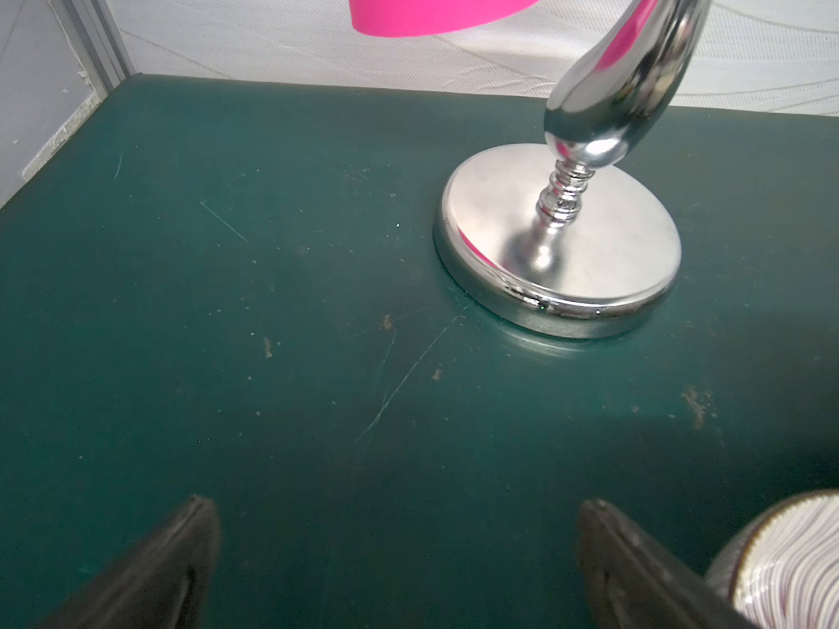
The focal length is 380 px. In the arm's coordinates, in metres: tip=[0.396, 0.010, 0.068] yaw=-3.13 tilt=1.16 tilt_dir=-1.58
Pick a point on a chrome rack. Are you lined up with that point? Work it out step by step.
Chrome rack: at (559, 242)
Where the gripper would land if lowered straight down: (391, 561)
Offset right in the image ~ 0.092 m
Offset up in the image ~ 0.141 m
Image right, in the arm's axes = (cos(yaw), sin(yaw)) = (cos(-3.13), sin(-3.13)) = (-1.000, -0.012)
Image up, in the arm's axes = (-sin(yaw), cos(yaw)) = (0.012, -1.000)
Move = offset right * image right + offset up * image up = 0.092 * (-1.000, -0.012) + 0.141 * (0.012, -1.000) = (-0.090, -0.142) m
New position = tip + move = (0.396, 0.010) + (-0.090, -0.142) = (0.306, -0.132) m
Distance to move = sqrt((-0.090)**2 + (-0.142)**2) = 0.168 m
Lined up (within 0.02 m)? 0.168 >= 0.02, so no
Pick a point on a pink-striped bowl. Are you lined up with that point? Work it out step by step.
Pink-striped bowl: at (829, 578)
Where the gripper would land if lowered straight down: (391, 561)
Offset right in the image ~ 0.131 m
Offset up in the image ~ -0.008 m
Image right, in the arm's axes = (cos(yaw), sin(yaw)) = (cos(-3.13), sin(-3.13)) = (-1.000, -0.012)
Image up, in the arm's axes = (-sin(yaw), cos(yaw)) = (0.012, -1.000)
Move = offset right * image right + offset up * image up = 0.131 * (-1.000, -0.012) + (-0.008) * (0.012, -1.000) = (-0.131, 0.006) m
New position = tip + move = (0.396, 0.010) + (-0.131, 0.006) = (0.265, 0.016) m
Distance to move = sqrt((-0.131)**2 + 0.006**2) = 0.131 m
Lined up (within 0.02 m)? 0.131 >= 0.02, so no
